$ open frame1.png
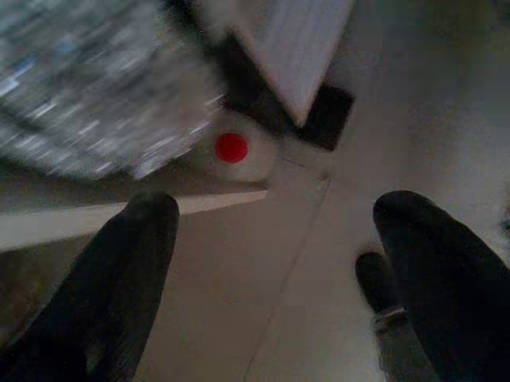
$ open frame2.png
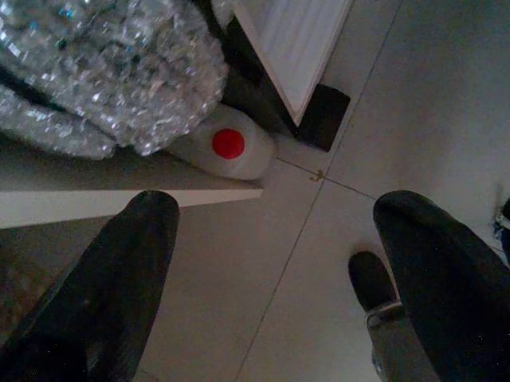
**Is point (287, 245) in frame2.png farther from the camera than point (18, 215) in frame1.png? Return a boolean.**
True

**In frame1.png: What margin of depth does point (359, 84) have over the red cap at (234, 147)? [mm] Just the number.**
121

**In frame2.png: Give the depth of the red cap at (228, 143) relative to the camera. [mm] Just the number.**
489

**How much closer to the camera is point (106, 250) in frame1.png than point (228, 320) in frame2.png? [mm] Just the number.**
632

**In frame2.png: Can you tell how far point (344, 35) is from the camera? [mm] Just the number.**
639

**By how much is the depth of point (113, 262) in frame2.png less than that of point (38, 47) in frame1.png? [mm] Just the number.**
37

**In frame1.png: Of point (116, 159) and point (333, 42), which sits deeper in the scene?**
point (333, 42)

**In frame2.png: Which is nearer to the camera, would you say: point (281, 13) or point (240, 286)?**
point (281, 13)

